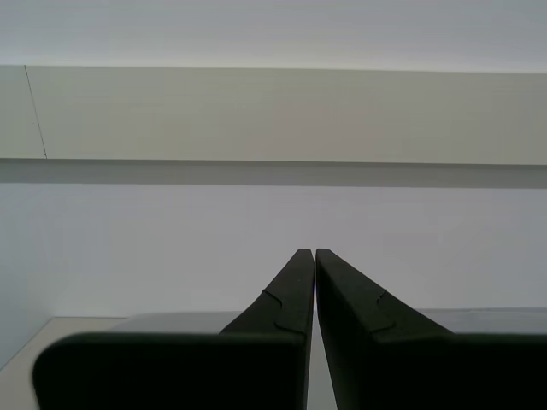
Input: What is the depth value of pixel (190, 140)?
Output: 464 millimeters from the camera.
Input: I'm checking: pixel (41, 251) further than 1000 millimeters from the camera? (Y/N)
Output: N
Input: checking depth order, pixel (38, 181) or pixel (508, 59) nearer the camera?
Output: Pixel (508, 59) is closer.
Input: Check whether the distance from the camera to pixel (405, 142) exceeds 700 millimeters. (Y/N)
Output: N
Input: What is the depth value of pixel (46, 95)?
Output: That's 442 millimeters.
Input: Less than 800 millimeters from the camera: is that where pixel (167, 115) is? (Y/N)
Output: Y
